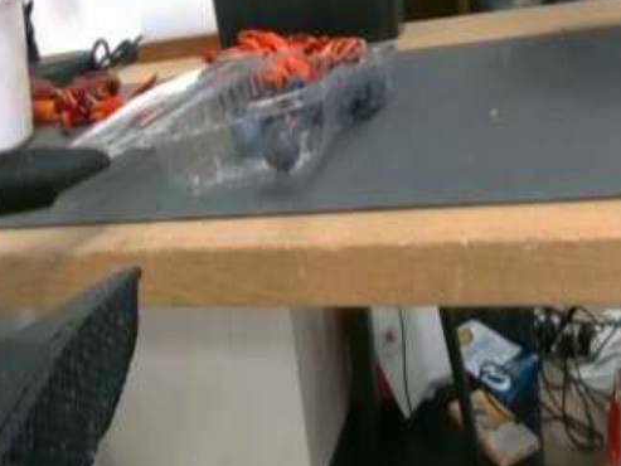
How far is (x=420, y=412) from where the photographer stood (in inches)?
52.15

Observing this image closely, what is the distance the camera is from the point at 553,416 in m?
1.37

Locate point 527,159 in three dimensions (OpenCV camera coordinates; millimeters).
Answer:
(109, -27, 303)

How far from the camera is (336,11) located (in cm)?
74.8

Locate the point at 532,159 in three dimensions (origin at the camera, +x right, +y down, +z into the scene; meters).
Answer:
(0.111, -0.027, 0.302)

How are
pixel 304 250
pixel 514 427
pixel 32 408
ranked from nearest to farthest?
pixel 32 408 → pixel 304 250 → pixel 514 427

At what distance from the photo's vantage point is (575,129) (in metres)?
0.33

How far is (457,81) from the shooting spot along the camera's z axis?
0.47 m

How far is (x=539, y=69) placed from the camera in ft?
1.54

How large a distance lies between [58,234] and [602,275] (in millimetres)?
261

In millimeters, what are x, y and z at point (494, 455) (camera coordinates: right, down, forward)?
(360, 328, 1171)

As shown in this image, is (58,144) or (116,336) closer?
(116,336)

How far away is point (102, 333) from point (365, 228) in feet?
0.56

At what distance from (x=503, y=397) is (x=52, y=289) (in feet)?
3.87

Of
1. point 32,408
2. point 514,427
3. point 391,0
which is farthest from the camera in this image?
point 514,427

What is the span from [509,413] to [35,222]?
3.633 feet

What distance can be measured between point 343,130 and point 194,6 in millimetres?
623

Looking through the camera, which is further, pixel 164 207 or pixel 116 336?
pixel 164 207

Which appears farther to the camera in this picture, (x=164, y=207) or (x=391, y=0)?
(x=391, y=0)

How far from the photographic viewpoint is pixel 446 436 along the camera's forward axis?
126.2 cm

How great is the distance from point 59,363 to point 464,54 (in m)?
0.54

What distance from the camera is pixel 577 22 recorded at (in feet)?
2.07

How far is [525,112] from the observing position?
373mm
